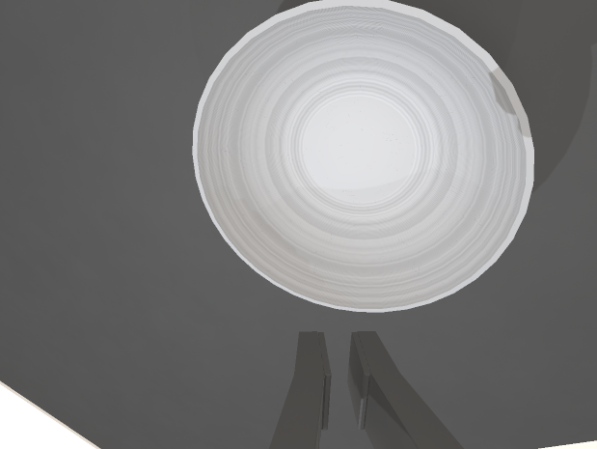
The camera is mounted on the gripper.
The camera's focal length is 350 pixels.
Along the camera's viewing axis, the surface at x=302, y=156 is 25.1 cm out.
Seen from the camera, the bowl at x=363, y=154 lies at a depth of 23.7 cm.
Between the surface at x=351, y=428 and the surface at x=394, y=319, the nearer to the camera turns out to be the surface at x=394, y=319.
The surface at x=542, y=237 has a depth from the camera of 23.5 cm.
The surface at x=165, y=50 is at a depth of 24.3 cm.
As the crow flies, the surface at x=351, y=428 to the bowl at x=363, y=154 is 35.8 cm.
